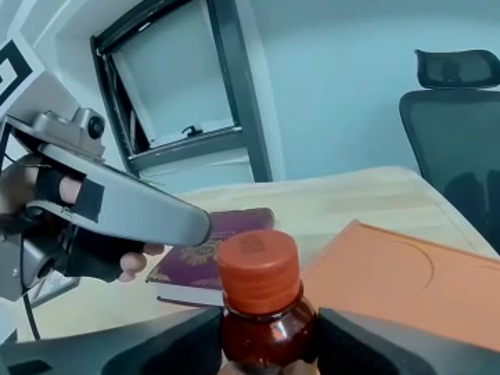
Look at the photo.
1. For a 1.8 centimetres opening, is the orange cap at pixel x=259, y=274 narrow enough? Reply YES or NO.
NO.
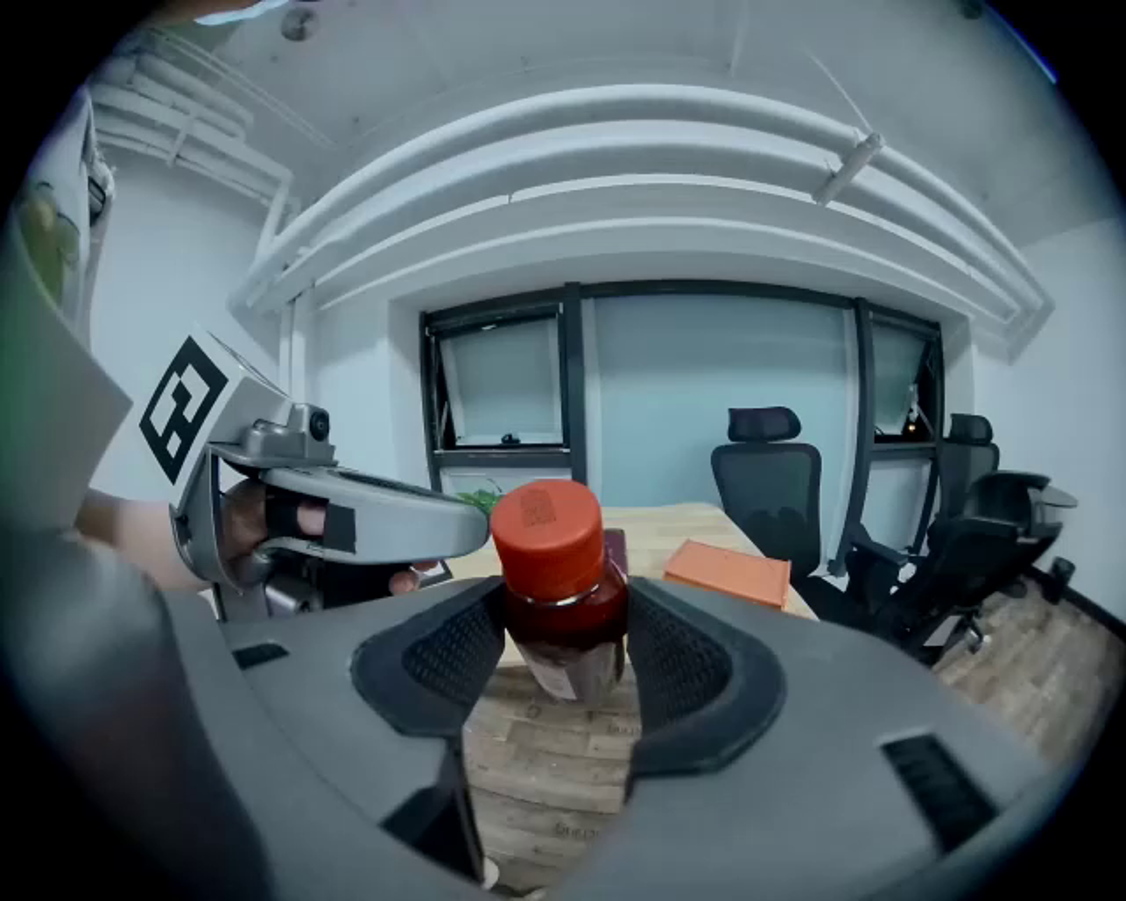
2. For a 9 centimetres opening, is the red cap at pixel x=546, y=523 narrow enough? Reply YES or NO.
YES.
